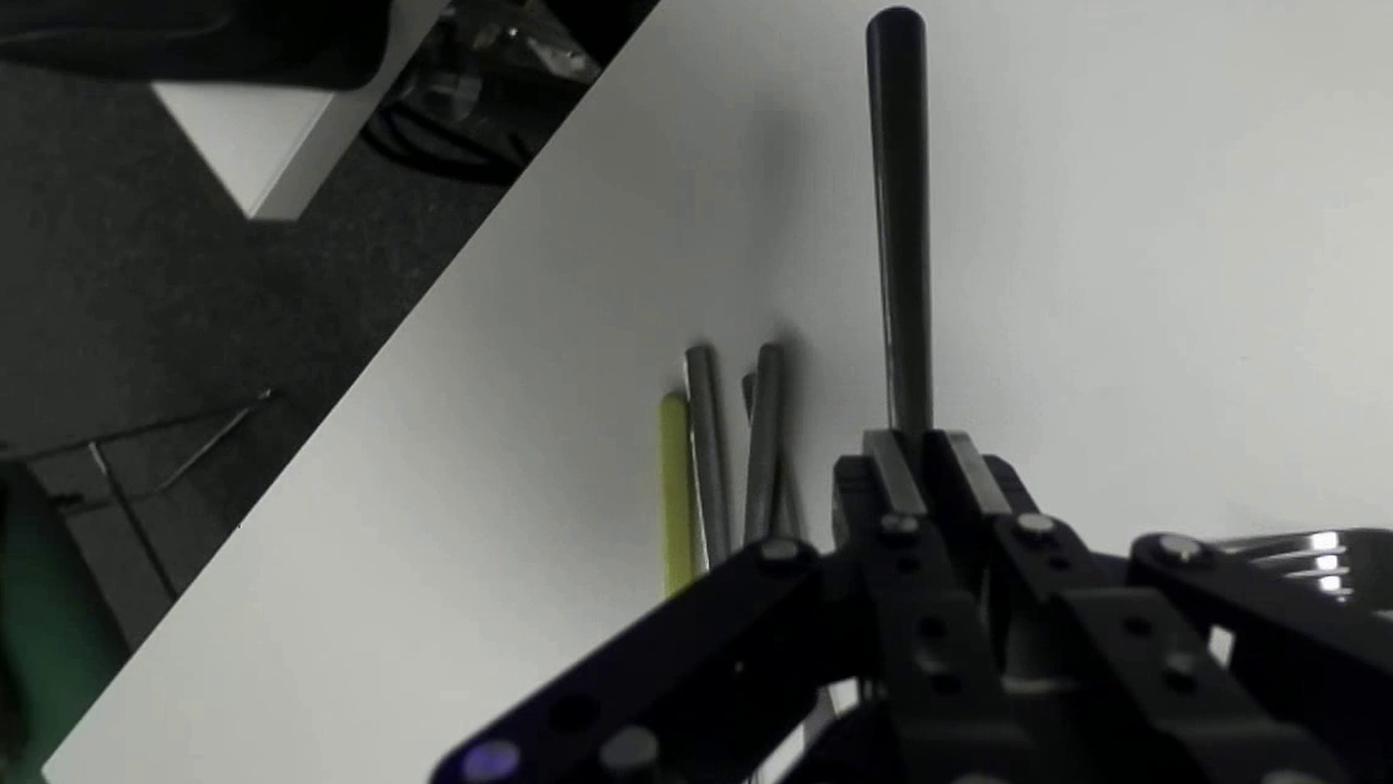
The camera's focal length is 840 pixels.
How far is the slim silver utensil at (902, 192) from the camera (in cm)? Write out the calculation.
True span ≈ 8.7 cm
Edge pixels: (894, 8), (913, 436)
Span in the image = √((913 - 894)² + (436 - 8)²) = 428 px
Depth = focal length · true span / span in the image = 840 · 8.7 / 428 = 17.1 cm
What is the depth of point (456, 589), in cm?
39.1
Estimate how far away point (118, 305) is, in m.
1.55
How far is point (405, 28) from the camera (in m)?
0.35
